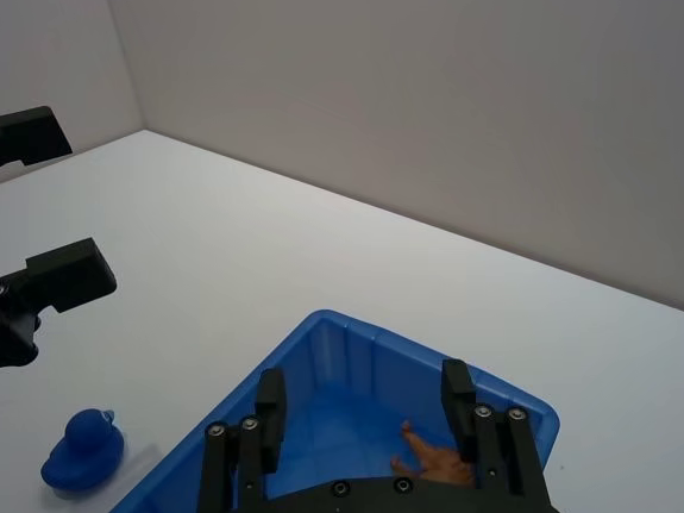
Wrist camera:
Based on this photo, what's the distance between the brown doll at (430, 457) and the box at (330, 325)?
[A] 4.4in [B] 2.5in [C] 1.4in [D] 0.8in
A
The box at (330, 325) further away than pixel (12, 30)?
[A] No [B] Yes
A
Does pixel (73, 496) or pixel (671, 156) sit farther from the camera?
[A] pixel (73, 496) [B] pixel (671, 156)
B
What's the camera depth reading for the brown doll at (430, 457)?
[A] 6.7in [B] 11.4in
B
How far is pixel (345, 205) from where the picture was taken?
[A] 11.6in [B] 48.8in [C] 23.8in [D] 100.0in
C
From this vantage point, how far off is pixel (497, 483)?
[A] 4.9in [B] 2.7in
A
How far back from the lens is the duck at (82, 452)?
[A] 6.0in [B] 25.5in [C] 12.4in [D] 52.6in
C
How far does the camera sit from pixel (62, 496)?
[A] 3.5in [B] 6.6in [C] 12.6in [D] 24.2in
C
